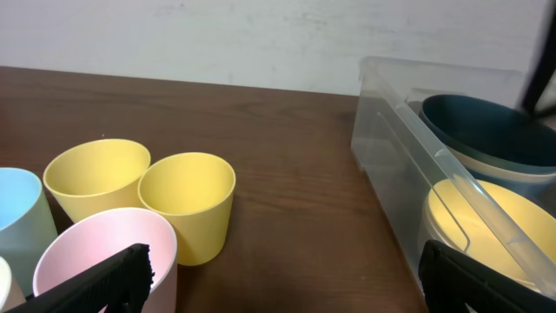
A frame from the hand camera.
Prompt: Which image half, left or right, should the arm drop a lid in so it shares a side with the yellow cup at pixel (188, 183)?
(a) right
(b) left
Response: b

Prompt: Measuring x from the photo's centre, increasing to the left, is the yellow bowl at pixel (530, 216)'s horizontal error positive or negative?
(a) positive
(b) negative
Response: b

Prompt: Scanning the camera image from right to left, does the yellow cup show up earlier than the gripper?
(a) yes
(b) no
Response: b

